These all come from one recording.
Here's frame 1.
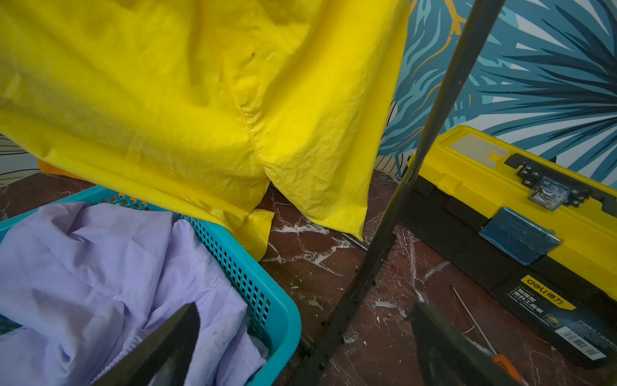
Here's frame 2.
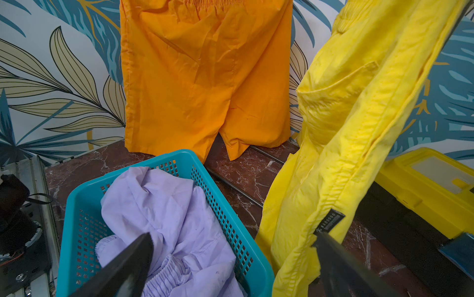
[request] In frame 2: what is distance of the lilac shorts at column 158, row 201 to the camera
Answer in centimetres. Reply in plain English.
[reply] Looking through the camera, the lilac shorts at column 158, row 201 is about 34.4 cm away.
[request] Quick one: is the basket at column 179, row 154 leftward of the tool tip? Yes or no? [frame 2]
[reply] yes
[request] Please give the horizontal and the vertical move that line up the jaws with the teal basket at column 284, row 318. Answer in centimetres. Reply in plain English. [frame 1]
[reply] For the TCP to aim directly at the teal basket at column 284, row 318, the required in-plane correction is 2.1 cm left and 12.8 cm down.
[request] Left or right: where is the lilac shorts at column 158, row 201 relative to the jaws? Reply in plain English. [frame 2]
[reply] With respect to the fingers, the lilac shorts at column 158, row 201 is located on the left.
